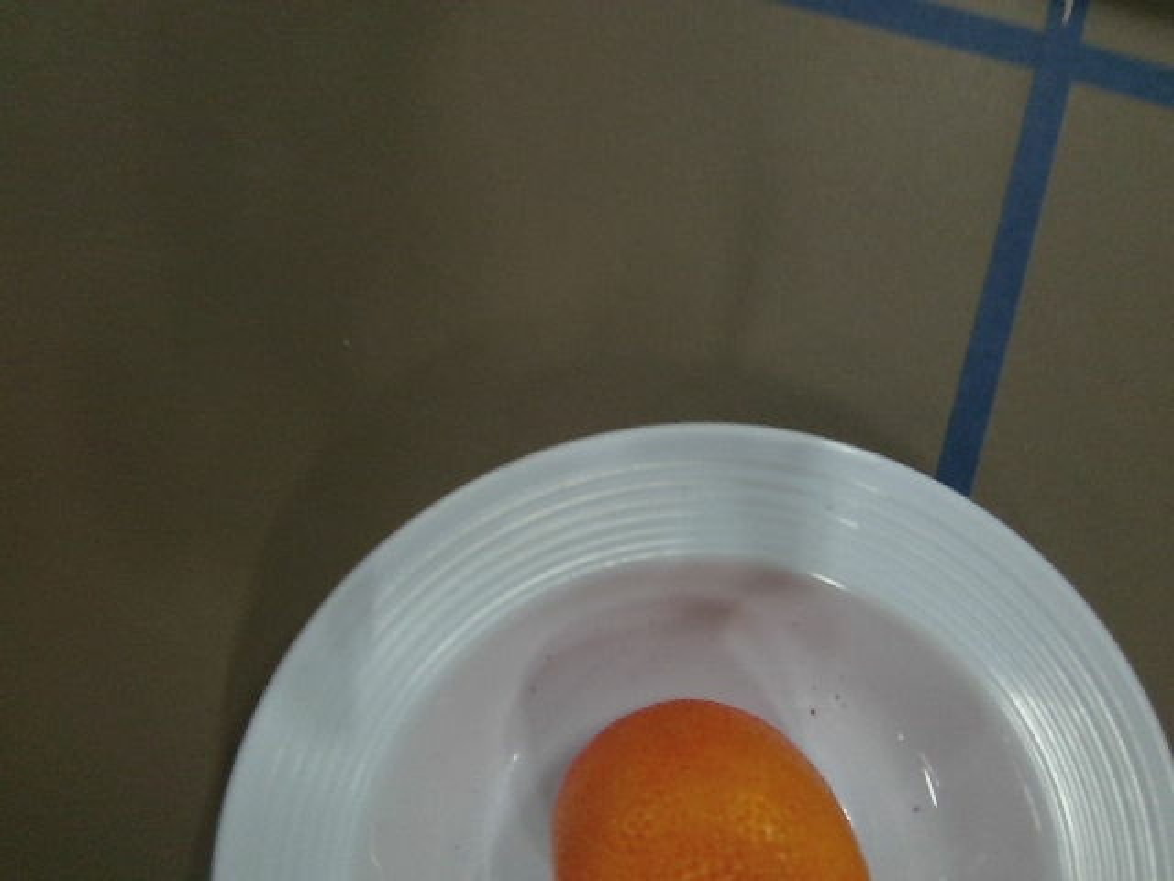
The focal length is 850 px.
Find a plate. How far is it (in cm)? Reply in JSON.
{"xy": [461, 626], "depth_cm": 19.0}
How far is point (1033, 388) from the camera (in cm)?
22.2
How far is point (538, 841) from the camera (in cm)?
20.9
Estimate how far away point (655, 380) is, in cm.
22.1
